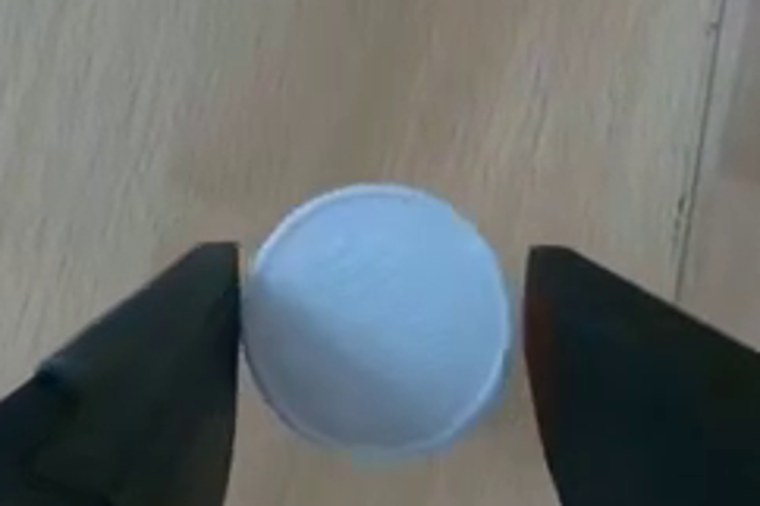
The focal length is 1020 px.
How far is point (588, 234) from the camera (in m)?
0.155
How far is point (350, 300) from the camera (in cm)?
9.8
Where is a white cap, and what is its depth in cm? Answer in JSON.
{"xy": [375, 315], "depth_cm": 9.7}
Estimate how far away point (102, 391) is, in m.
0.071
